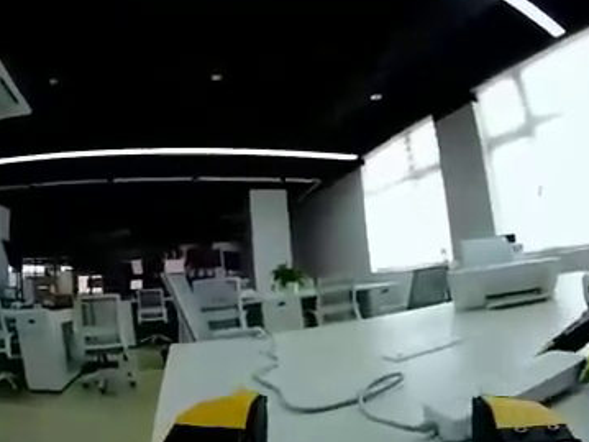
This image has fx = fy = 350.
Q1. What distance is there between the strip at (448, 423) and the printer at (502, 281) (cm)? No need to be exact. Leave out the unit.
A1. 101

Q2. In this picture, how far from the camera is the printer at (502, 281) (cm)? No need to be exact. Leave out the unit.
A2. 107

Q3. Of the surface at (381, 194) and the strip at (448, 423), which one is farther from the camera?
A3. surface at (381, 194)

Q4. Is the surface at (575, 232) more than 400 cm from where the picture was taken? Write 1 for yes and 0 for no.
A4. 0

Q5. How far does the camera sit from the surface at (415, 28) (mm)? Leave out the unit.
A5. 2423

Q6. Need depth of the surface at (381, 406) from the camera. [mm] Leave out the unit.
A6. 414

